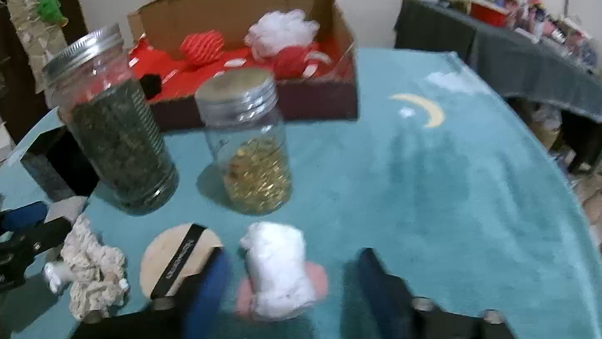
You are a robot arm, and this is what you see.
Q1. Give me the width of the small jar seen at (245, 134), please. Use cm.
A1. 4 cm.

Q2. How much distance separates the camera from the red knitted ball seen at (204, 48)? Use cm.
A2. 33 cm.

